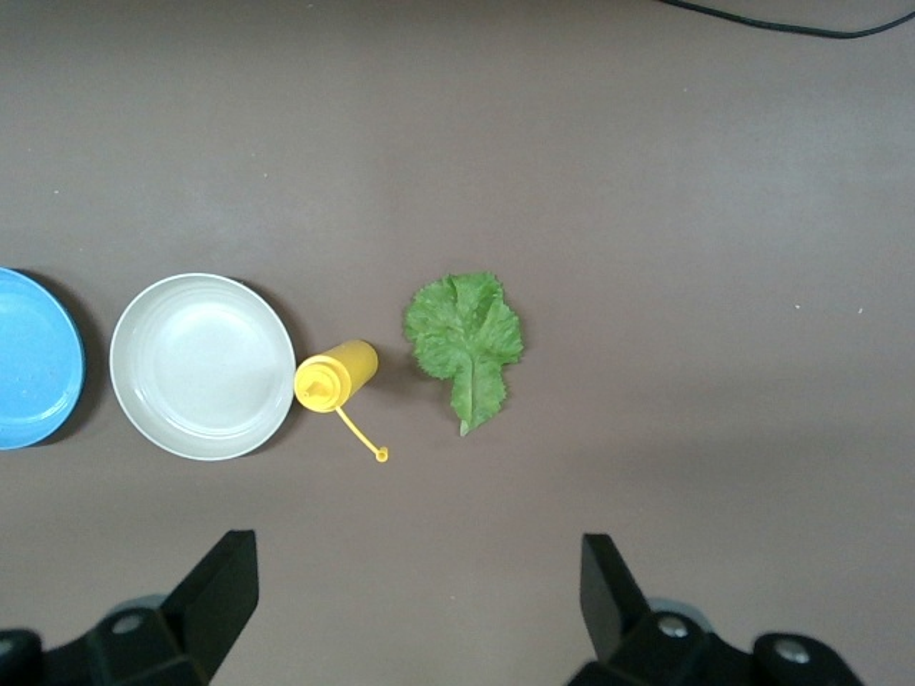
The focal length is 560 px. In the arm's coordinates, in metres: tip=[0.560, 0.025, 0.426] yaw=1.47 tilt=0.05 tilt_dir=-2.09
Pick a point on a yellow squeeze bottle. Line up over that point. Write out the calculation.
Yellow squeeze bottle: pixel (329, 378)
Where the gripper would land: (464, 365)
Gap right in the image ≈ -0.103 m
Gap up in the image ≈ 0.008 m (as if seen from straight overhead; perspective puts the point's pixel below the landing spot)
Image right, in the arm's axes = (cos(yaw), sin(yaw)) = (cos(1.47), sin(1.47)) = (0.101, 0.995)
Image up, in the arm's axes = (-sin(yaw), cos(yaw)) = (-0.995, 0.101)
Move = gap right × image right + gap up × image up = -0.103 × (0.101, 0.995) + 0.008 × (-0.995, 0.101) = (-0.018, -0.102) m
Target = tip + move = (0.560, 0.025) + (-0.018, -0.102) = (0.542, -0.077) m
Distance to move = √((-0.018)² + (-0.102)²) = 0.104 m
Lined up before the move (within 0.02 m)? 0.104 ≥ 0.02, so no
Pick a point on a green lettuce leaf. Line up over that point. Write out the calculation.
Green lettuce leaf: pixel (462, 329)
Where the gripper would land: (464, 365)
Gap right in the image ≈ -0.001 m
Gap up in the image ≈ 0.036 m
Image right, in the arm's axes = (cos(yaw), sin(yaw)) = (cos(1.47), sin(1.47)) = (0.101, 0.995)
Image up, in the arm's axes = (-sin(yaw), cos(yaw)) = (-0.995, 0.101)
Move = gap right × image right + gap up × image up = -0.001 × (0.101, 0.995) + 0.036 × (-0.995, 0.101) = (-0.036, 0.003) m
Target = tip + move = (0.560, 0.025) + (-0.036, 0.003) = (0.524, 0.028) m
Distance to move = √((-0.036)² + 0.003²) = 0.036 m
Lined up before the move (within 0.02 m)? 0.036 ≥ 0.02, so no
